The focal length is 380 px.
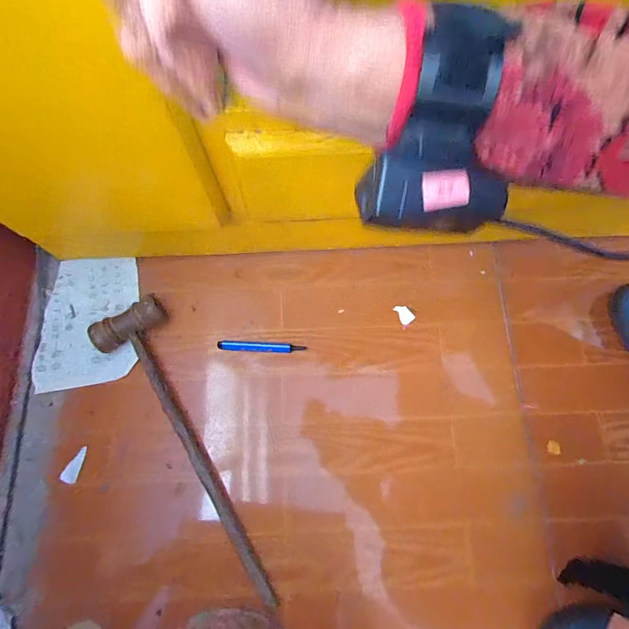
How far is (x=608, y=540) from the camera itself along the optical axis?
445 mm

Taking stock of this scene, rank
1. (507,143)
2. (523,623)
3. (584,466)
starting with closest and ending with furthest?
(507,143), (523,623), (584,466)

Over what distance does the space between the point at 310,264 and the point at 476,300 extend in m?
0.233

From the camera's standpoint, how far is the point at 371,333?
20.04 inches

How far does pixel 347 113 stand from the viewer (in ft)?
0.575

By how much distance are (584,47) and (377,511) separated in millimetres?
460

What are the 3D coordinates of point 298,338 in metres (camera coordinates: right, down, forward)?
(-0.021, 0.032, 0.506)

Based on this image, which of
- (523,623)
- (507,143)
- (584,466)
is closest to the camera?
(507,143)

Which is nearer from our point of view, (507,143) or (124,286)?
(507,143)

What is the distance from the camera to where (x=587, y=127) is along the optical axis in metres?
0.171

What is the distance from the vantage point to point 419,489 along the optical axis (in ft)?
1.515

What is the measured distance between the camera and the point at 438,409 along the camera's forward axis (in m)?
0.485

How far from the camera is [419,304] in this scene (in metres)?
0.518

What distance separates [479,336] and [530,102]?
1.258 ft

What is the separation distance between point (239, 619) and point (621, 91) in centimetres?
52.0

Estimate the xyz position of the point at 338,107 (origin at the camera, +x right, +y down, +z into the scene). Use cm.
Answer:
(1.1, -9.4, 17.3)

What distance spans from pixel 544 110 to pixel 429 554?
18.25 inches

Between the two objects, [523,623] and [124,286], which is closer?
[523,623]

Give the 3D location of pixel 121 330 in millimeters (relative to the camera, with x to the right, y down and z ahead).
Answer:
(-245, 20, 482)

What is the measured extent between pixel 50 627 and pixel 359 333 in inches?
18.83

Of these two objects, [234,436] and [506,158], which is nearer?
[506,158]

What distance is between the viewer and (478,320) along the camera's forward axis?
51.2 centimetres

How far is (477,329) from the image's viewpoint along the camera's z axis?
1.673 ft
